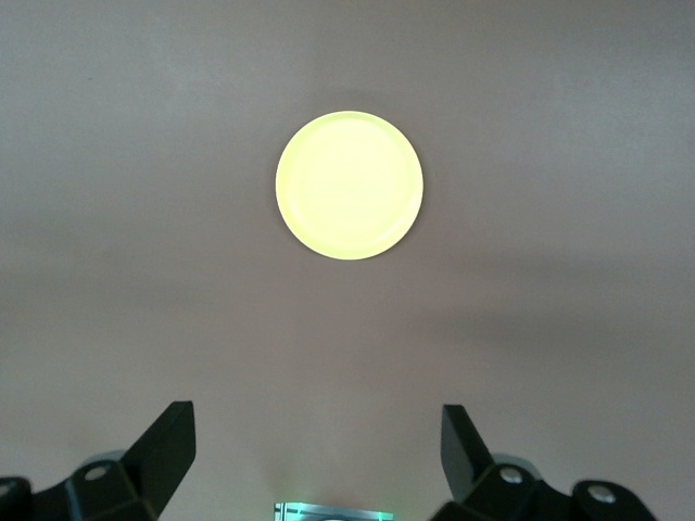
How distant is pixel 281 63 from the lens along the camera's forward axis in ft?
1.680

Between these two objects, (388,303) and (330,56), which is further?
(388,303)

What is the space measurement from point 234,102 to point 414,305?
1.168 ft

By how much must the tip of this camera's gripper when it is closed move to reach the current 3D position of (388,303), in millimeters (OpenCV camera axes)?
(63, -3, 422)

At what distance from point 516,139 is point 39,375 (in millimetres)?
768

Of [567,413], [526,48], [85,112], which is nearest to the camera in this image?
[526,48]

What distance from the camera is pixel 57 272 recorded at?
59.4 cm

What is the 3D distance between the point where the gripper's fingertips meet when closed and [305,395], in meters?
0.488

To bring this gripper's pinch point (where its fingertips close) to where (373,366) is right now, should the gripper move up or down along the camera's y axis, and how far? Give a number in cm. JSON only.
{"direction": "down", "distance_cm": 9.2}

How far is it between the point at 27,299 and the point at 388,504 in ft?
2.076

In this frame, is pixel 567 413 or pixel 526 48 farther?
pixel 567 413

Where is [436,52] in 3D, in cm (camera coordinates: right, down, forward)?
(10.3, -25.2, 50.1)

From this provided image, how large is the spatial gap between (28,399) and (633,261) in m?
0.913

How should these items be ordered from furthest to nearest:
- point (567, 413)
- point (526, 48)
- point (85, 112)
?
point (567, 413) → point (85, 112) → point (526, 48)

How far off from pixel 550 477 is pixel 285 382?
43.6 cm

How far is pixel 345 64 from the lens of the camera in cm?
50.9

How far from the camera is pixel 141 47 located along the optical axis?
0.514 m

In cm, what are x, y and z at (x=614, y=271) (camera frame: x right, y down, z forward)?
(35.4, 1.3, 56.0)

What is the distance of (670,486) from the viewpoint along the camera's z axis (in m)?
0.640

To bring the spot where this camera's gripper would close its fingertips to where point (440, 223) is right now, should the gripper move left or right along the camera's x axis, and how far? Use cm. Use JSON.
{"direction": "right", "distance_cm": 12.9}

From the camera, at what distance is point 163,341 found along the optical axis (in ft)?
2.018

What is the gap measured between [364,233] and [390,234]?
34 millimetres

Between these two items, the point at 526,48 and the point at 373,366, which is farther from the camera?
the point at 373,366

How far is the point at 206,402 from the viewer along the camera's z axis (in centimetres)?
63.8

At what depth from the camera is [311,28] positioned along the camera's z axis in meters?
0.501

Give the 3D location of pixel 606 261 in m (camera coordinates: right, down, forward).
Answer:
(0.342, -0.002, 0.557)

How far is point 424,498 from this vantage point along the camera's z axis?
0.667 meters
